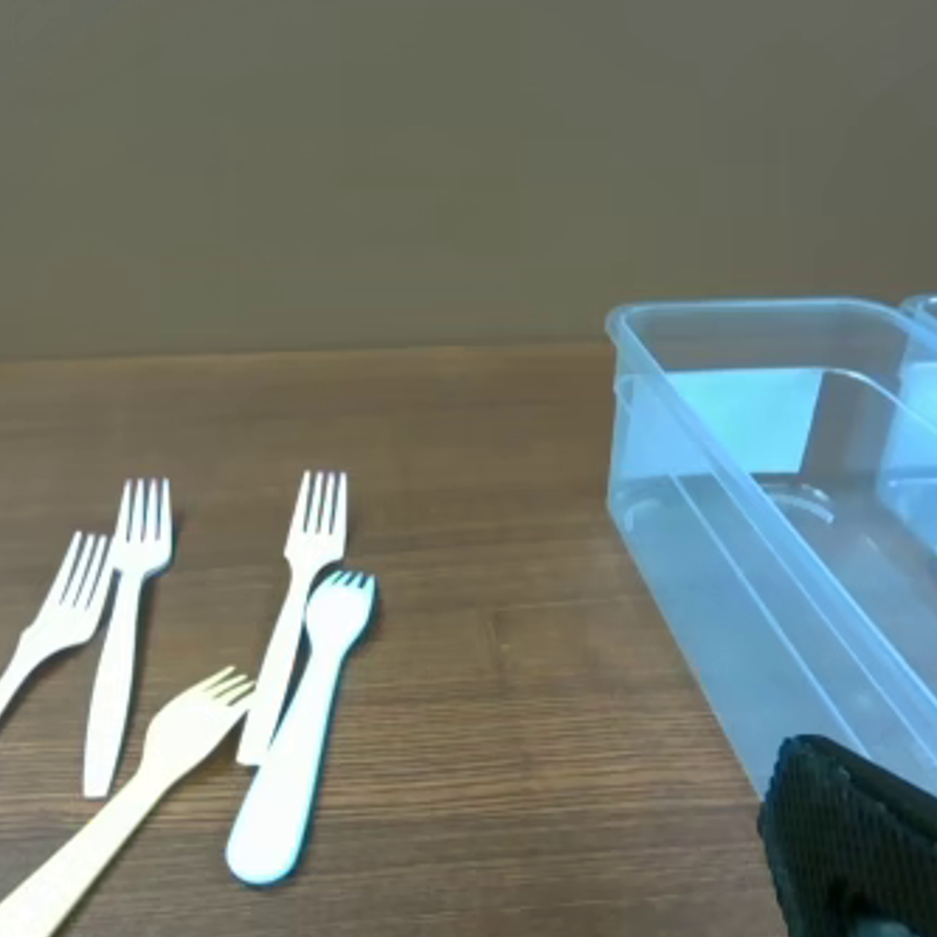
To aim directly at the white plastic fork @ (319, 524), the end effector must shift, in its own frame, down.
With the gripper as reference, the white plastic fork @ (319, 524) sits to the left.
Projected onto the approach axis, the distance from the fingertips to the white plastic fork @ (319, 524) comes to 12.2 inches.
